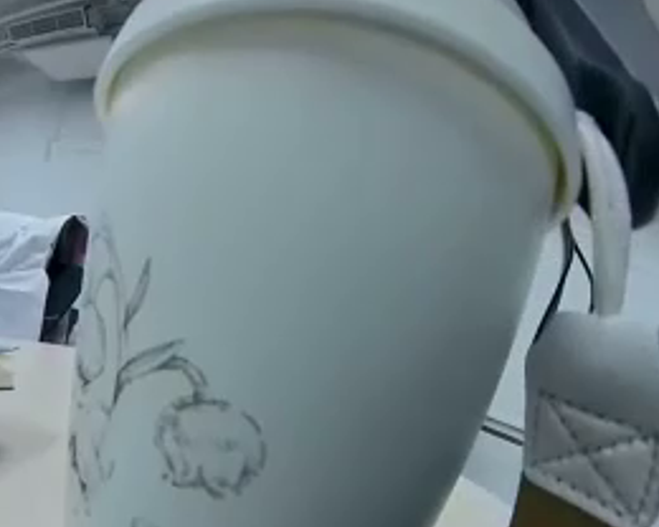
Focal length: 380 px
### camera to the point at x=173, y=477 distance pls
around 1.4 inches

### i need the depth for the white travel cup at x=264, y=343
around 1.5 inches

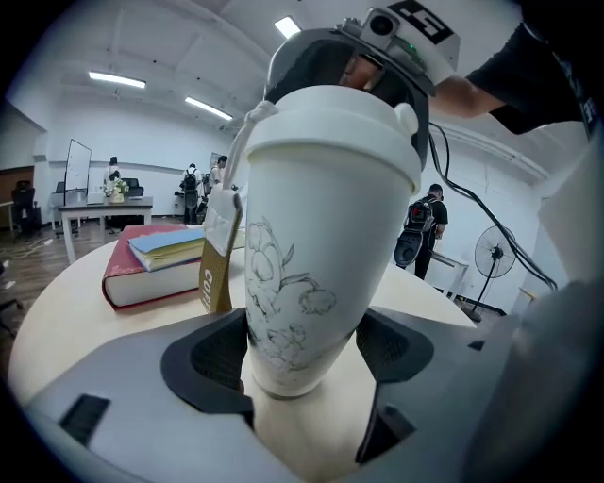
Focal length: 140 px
### camera to the cup at x=311, y=283 distance pls
around 1.7 inches

### i need the depth for the lid at x=330, y=132
around 1.3 inches

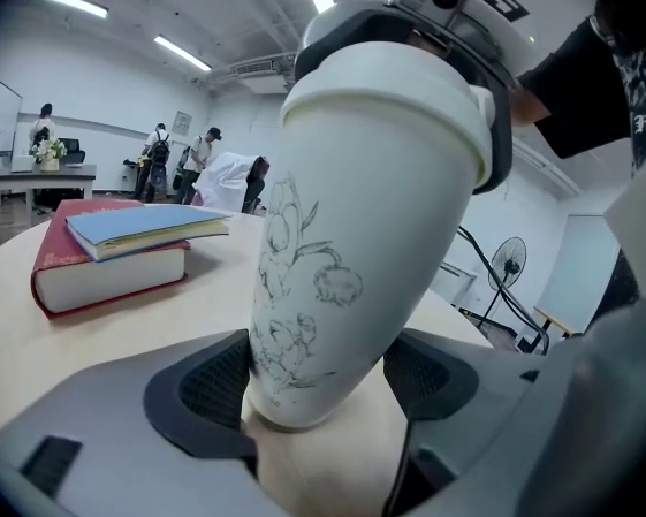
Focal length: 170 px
### camera to the white travel cup at x=351, y=242 distance pls
around 1.6 inches

### i need the depth for the point at x=267, y=138
around 119.9 inches

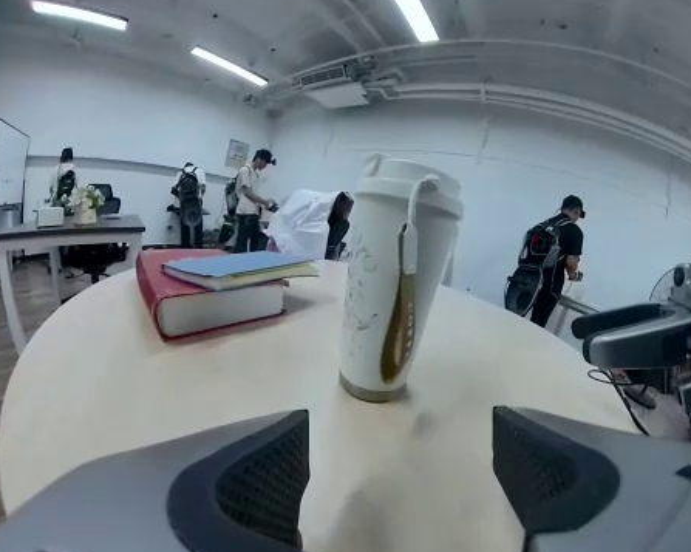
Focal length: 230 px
### camera to the tall cup at x=391, y=285 distance pls
around 6.6 inches

### i need the depth for the point at x=531, y=364
around 11.0 inches

